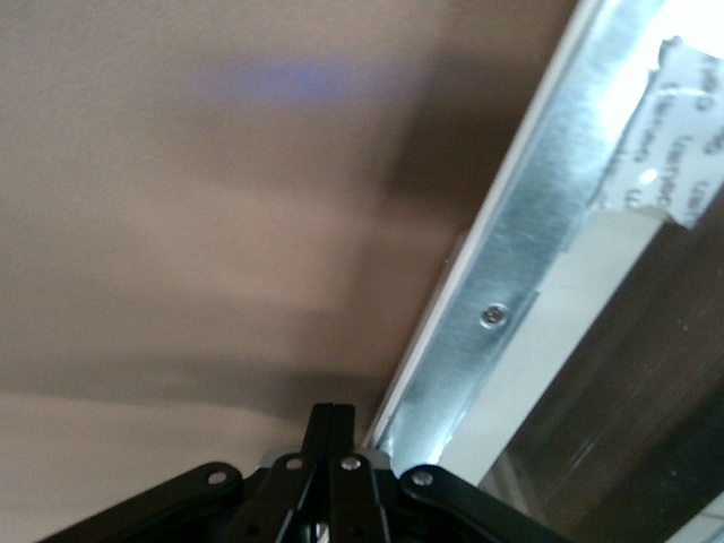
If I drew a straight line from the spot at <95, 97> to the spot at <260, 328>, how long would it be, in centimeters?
My estimate is 7.9cm.
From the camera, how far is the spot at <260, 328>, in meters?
0.145m from the camera.
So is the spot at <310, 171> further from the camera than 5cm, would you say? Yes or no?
yes
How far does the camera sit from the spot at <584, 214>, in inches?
I'd say 3.9in.
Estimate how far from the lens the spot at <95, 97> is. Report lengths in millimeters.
106mm from the camera.
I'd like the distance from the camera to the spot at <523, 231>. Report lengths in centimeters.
About 9.8cm from the camera.
